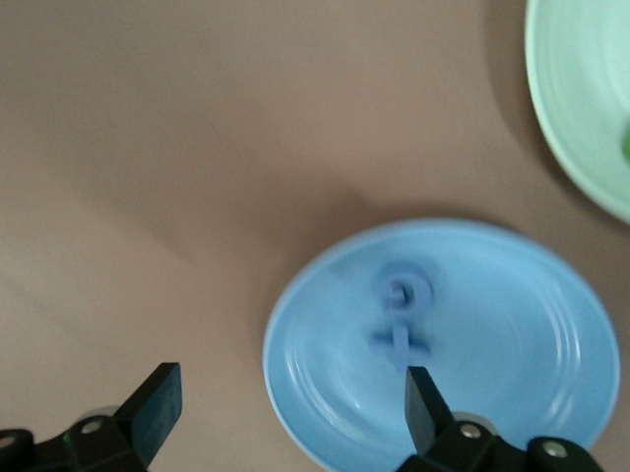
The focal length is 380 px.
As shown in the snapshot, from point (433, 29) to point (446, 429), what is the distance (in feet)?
0.56

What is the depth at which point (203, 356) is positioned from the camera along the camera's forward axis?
10.67 inches

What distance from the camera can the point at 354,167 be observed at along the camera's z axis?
0.21 m

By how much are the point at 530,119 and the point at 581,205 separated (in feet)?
0.17

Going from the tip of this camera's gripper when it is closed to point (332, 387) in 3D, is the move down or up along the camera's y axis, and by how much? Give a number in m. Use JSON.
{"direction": "down", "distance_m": 0.035}

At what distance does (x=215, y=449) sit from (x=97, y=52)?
29.0 cm

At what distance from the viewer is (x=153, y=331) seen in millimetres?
270

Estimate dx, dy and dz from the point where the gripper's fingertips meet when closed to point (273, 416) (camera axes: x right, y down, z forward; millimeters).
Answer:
(-23, 68, 116)

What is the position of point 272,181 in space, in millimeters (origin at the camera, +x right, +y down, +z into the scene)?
(-26, -34, 218)

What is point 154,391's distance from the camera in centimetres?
13.0

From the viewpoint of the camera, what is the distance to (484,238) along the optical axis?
19.3 centimetres

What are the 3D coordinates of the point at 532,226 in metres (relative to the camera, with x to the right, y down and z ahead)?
(0.115, -0.007, 0.205)

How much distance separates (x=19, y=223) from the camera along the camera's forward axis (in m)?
0.26

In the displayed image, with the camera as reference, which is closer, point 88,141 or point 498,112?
point 498,112

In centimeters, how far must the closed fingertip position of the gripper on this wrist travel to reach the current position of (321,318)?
7.2

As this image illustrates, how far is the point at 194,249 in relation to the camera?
24.1 centimetres

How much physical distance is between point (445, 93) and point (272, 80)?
3.49 inches

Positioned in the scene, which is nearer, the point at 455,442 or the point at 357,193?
the point at 455,442

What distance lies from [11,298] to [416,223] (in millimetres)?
296

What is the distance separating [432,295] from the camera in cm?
21.7

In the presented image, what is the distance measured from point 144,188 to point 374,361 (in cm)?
17.9

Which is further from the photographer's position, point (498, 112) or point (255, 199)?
point (255, 199)

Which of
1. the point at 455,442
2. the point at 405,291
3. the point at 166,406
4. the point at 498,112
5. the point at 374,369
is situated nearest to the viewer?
the point at 455,442

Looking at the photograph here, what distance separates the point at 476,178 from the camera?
0.657 feet

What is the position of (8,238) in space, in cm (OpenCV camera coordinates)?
(-21.5, -0.1, 26.2)

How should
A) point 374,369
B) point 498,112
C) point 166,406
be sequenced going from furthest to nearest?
point 374,369 → point 498,112 → point 166,406

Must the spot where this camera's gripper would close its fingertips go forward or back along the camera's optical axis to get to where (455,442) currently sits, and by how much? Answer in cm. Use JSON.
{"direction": "back", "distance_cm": 6.4}
